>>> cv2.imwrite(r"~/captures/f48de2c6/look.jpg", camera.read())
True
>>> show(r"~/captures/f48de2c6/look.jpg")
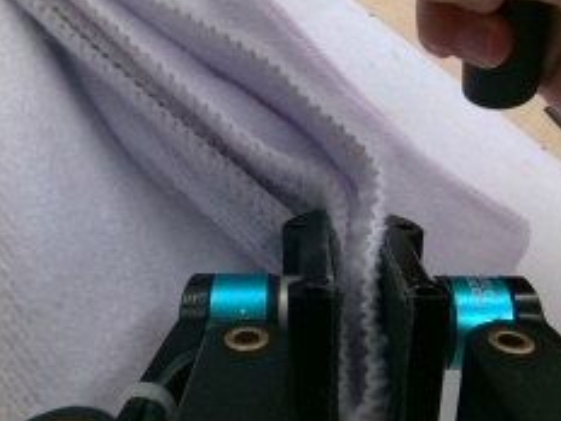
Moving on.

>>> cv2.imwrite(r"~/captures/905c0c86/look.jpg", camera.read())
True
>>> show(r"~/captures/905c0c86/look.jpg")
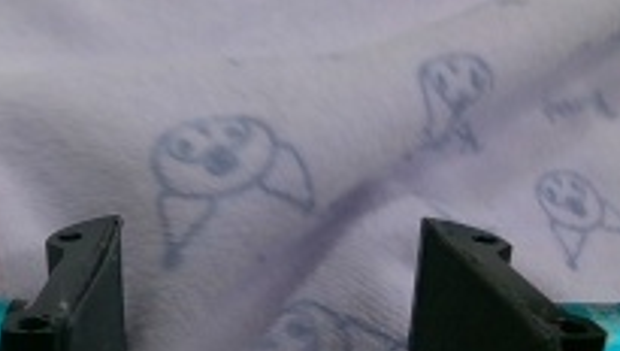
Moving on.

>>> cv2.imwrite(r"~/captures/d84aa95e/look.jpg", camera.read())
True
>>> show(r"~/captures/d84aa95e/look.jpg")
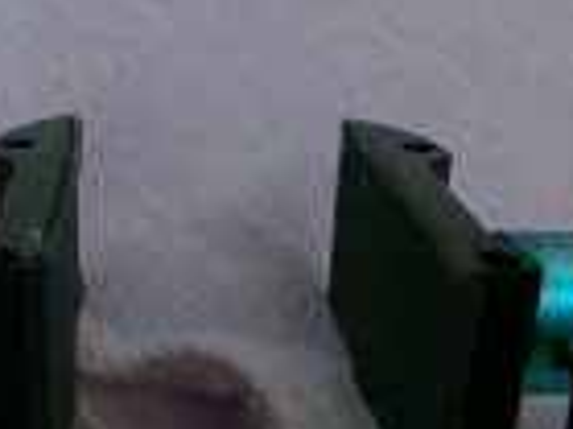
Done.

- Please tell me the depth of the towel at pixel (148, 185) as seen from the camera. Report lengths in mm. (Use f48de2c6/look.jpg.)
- about 155 millimetres
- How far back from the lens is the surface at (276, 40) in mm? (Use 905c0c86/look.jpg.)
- about 172 millimetres
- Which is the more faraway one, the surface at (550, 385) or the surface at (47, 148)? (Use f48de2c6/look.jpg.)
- the surface at (47, 148)
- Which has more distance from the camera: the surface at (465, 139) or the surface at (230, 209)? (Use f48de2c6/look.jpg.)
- the surface at (465, 139)
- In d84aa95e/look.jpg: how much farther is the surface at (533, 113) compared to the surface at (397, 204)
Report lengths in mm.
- about 54 millimetres
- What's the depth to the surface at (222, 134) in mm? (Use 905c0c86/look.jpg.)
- about 124 millimetres
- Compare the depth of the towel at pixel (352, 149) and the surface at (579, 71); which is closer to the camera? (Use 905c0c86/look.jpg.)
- the towel at pixel (352, 149)
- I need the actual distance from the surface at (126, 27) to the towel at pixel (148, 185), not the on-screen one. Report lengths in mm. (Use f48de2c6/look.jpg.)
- about 43 millimetres
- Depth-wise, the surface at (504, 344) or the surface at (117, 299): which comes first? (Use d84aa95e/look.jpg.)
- the surface at (504, 344)
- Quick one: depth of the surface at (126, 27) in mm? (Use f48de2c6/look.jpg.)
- about 138 millimetres
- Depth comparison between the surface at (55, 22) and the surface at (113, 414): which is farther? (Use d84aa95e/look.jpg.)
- the surface at (55, 22)
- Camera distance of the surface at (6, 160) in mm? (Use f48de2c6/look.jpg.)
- about 131 millimetres
